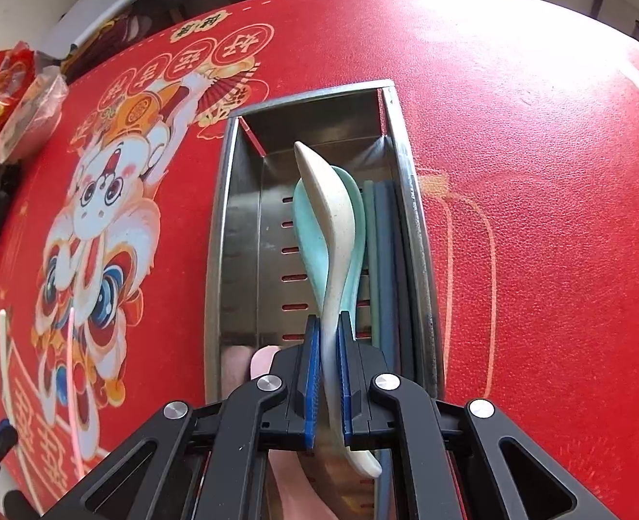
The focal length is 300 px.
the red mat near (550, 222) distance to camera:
13.6 cm.
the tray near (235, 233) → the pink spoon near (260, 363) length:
6.5 cm.
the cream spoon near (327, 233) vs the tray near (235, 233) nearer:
The cream spoon.
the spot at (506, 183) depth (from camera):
14.9 cm.
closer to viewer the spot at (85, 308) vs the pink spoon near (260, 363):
The pink spoon near (260, 363).
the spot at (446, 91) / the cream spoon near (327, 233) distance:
15.2 cm.
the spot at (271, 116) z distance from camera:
15.8 cm.
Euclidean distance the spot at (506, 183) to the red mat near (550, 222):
3.6 cm.
